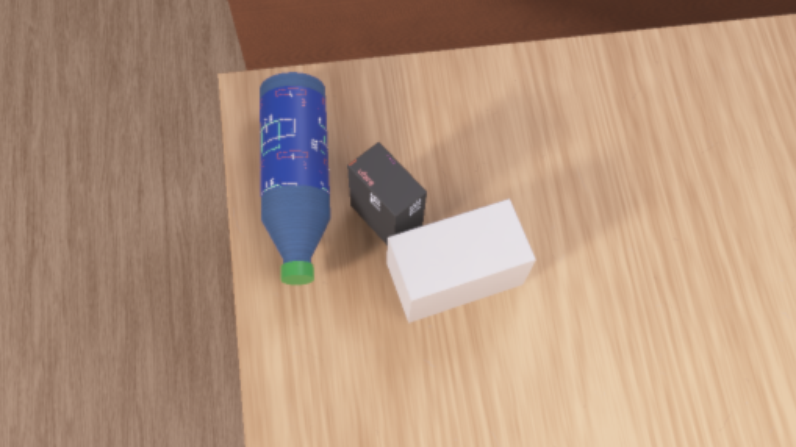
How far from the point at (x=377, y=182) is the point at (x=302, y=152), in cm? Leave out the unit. 8.7
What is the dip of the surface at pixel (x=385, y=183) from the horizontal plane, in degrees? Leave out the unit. 0
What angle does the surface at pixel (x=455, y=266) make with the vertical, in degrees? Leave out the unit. 90
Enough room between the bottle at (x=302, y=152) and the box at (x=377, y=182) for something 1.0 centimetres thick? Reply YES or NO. YES.
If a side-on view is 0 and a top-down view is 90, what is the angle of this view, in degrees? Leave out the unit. 68
